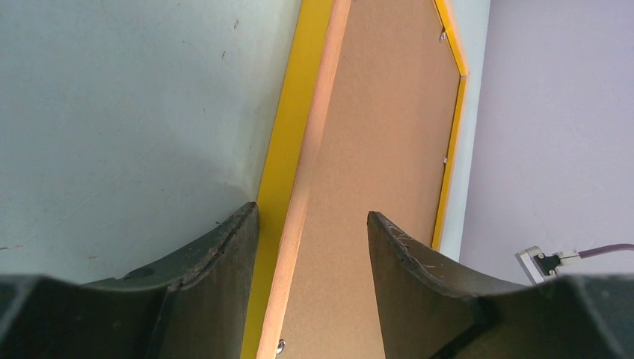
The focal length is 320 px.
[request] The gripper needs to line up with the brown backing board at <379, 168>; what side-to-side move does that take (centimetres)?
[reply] Right: 5.1 cm.
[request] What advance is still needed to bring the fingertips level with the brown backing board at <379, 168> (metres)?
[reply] 0.091 m.
